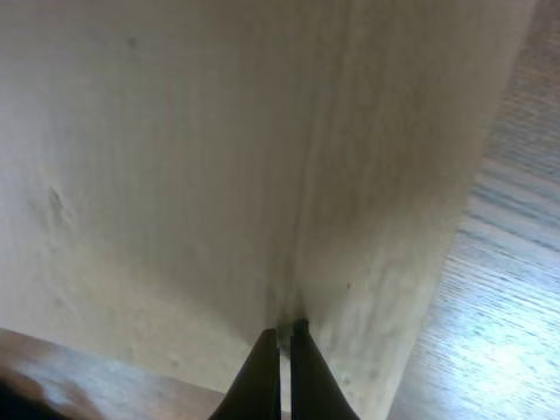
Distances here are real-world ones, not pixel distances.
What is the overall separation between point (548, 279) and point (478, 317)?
0.120ft

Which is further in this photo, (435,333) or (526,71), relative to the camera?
(435,333)

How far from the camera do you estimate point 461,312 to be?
0.188 m

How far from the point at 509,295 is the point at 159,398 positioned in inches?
10.18

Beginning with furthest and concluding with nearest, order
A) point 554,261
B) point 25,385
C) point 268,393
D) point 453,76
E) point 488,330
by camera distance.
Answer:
point 25,385, point 488,330, point 554,261, point 453,76, point 268,393

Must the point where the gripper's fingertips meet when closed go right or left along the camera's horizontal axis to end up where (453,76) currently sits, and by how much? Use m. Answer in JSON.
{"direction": "right", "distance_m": 0.062}

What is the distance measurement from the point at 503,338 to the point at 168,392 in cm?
23.4

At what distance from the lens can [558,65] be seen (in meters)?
0.137

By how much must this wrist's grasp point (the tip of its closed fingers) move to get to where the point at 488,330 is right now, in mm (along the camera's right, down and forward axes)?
(103, 26, 92)

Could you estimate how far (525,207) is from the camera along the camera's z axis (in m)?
0.159

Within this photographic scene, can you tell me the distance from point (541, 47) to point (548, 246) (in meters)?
0.083

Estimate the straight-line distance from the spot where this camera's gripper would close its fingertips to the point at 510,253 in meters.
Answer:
0.128

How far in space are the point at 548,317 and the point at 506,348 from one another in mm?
26

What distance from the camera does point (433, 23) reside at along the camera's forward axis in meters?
0.130

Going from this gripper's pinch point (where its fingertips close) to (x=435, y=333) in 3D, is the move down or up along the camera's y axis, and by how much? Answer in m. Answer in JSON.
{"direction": "down", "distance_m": 0.030}

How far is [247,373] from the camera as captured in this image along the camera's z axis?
0.070 m

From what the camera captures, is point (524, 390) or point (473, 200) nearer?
point (473, 200)

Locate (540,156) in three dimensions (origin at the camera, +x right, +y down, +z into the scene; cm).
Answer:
(10.6, -2.2, 15.0)

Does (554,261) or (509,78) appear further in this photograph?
(554,261)

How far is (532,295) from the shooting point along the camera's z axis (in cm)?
17.3

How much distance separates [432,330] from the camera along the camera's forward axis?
197 millimetres

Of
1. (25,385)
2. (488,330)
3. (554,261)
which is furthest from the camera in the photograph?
(25,385)

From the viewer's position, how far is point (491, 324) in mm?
185

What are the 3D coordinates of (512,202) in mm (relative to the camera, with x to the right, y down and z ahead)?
(100, -3, 160)

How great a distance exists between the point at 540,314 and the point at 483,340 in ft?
0.097

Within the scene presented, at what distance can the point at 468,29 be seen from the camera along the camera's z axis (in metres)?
0.131

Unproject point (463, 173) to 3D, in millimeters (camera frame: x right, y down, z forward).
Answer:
(79, -16, 161)
